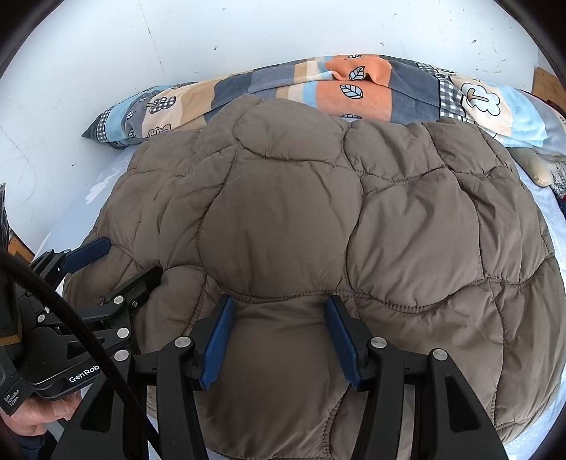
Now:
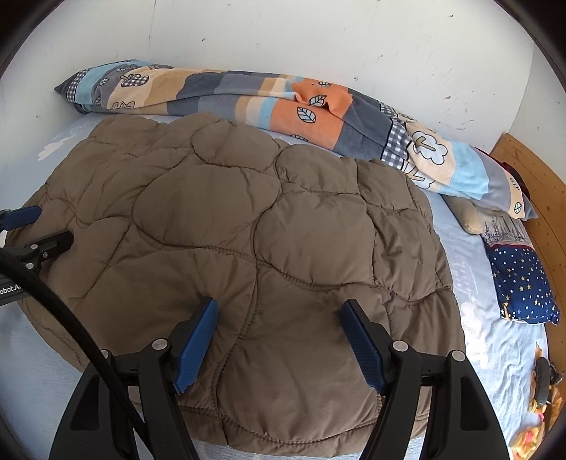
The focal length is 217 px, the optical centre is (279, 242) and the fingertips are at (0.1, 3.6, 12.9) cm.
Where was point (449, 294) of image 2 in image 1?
[554, 263]
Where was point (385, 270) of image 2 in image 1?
[495, 255]
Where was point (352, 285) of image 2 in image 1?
[460, 291]
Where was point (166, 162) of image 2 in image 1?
[213, 178]
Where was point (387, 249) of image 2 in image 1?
[492, 224]
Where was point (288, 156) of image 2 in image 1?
[356, 140]
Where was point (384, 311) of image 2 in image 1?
[495, 310]
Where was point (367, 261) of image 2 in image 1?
[475, 253]
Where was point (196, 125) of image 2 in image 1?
[235, 115]
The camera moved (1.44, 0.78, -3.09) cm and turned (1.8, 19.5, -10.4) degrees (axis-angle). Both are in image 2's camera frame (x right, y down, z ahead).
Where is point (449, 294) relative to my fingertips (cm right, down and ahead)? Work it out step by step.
Match in image 1: (554, 263)
Lens distortion: too large to triangulate
Depth by eye ≈ 15.3 cm
Right of the camera ≈ 16.0 cm
Down from the camera ≈ 4.9 cm
From the fingertips = (right, down, depth) − fingertips = (16.0, 4.9, 15.3) − (0.1, 3.6, 12.9) = (15.9, 1.3, 2.4) cm
Between the fingers? no
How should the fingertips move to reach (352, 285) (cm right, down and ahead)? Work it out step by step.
Match in image 1: (460, 291)
Lens distortion: too large to triangulate
Depth by eye ≈ 13.7 cm
Right of the camera ≈ 4.9 cm
Down from the camera ≈ 2.8 cm
From the fingertips = (right, down, depth) − fingertips = (4.9, 2.8, 13.7) − (0.1, 3.6, 12.9) = (4.8, -0.8, 0.8) cm
Between the fingers? maybe
